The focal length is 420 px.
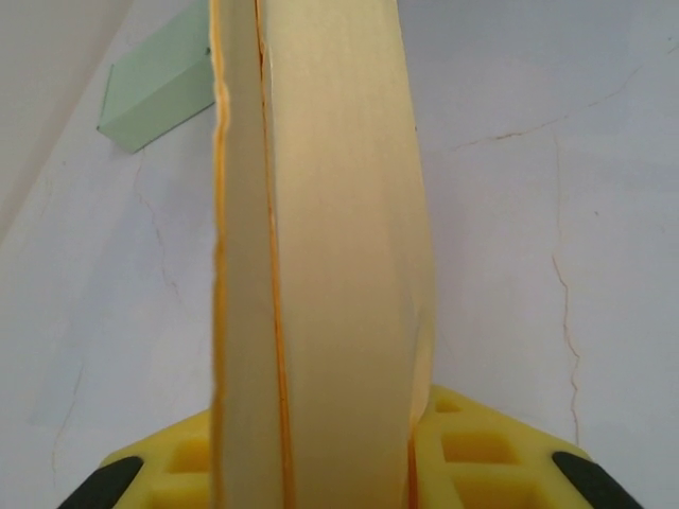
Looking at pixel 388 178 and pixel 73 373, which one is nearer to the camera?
pixel 388 178

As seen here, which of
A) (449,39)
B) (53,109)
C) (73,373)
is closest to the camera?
(449,39)

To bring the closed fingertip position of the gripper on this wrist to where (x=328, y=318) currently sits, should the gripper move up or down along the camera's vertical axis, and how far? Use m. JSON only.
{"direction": "up", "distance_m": 0.025}

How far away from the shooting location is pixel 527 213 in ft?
0.700

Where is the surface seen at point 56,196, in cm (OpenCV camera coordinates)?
(-33.8, -6.8, 49.2)

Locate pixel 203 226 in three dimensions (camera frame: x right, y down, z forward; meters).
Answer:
(-0.111, -0.022, 0.336)

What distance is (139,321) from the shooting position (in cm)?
32.9

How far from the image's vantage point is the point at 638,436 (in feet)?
0.524

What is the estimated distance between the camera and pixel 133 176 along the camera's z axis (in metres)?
0.422

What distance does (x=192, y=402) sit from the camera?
27.2 centimetres

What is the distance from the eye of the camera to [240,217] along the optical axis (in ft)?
0.197

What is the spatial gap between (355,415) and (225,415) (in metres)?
0.019

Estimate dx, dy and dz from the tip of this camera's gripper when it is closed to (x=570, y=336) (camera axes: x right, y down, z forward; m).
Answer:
(0.100, 0.002, 0.090)

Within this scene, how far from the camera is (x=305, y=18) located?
0.234 feet

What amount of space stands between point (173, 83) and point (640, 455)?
0.416 metres

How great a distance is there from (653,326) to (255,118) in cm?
18.5

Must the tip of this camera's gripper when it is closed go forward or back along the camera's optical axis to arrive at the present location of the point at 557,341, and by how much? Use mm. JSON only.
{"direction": "forward", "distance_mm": 91}

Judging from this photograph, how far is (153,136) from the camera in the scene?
1.396 ft

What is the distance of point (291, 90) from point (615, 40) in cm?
24.3

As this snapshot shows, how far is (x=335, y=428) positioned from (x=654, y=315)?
0.172 m

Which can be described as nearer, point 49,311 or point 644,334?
point 644,334

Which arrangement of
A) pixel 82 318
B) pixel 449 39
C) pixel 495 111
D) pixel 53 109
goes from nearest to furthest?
pixel 495 111 → pixel 449 39 → pixel 82 318 → pixel 53 109

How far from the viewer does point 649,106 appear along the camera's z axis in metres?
0.205

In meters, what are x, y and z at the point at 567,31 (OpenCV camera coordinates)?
(0.134, -0.131, 0.244)

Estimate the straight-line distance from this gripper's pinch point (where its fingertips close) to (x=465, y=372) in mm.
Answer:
122

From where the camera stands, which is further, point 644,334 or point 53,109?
point 53,109

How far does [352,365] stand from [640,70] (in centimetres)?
24.3
